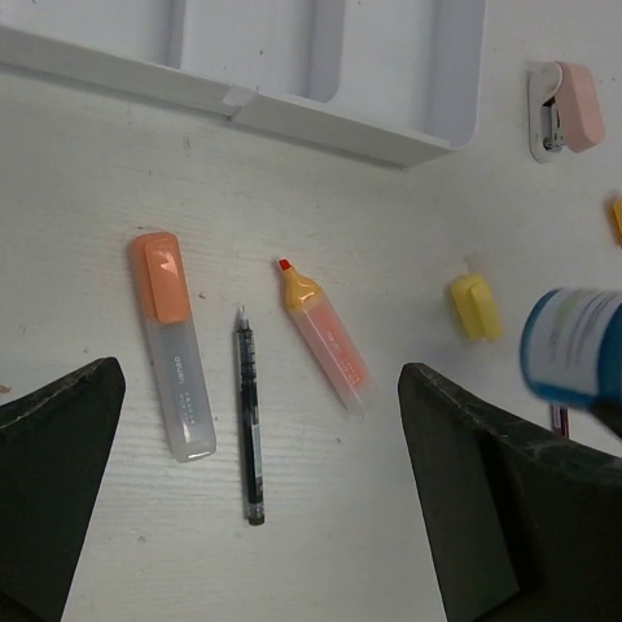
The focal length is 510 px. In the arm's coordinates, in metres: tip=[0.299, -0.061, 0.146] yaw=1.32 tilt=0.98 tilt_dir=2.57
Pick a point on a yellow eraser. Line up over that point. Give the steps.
Yellow eraser: at (472, 294)
Spot straight below the gripper: (167, 353)
Offset right in the picture ≈ 0.194 m
Offset up in the picture ≈ 0.035 m
Picture right, in the arm's axes = (cos(yaw), sin(yaw)) = (cos(1.32), sin(1.32)) = (0.248, 0.969)
Picture up, in the arm's axes = (-sin(yaw), cos(yaw)) = (-0.969, 0.248)
Move = offset right × picture right + offset up × picture up = 0.194 × (0.248, 0.969) + 0.035 × (-0.969, 0.248) = (0.014, 0.197) m
Target = tip + move = (0.299, -0.061) + (0.014, 0.197) = (0.313, 0.136) m
Distance to move = √(0.014² + 0.197²) = 0.197 m
Lined up already (within 0.02 m)? 0.197 ≥ 0.02, so no
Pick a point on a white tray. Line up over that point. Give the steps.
White tray: at (373, 78)
Spot straight below the gripper: (167, 353)
Offset right in the picture ≈ 0.122 m
Offset up in the picture ≈ 0.164 m
Picture right, in the arm's axes = (cos(yaw), sin(yaw)) = (cos(1.32), sin(1.32)) = (0.248, 0.969)
Picture up, in the arm's axes = (-sin(yaw), cos(yaw)) = (-0.969, 0.248)
Move = offset right × picture right + offset up × picture up = 0.122 × (0.248, 0.969) + 0.164 × (-0.969, 0.248) = (-0.129, 0.159) m
Target = tip + move = (0.299, -0.061) + (-0.129, 0.159) = (0.170, 0.098) m
Distance to move = √((-0.129)² + 0.159²) = 0.205 m
Lined up already (within 0.02 m)? 0.205 ≥ 0.02, so no
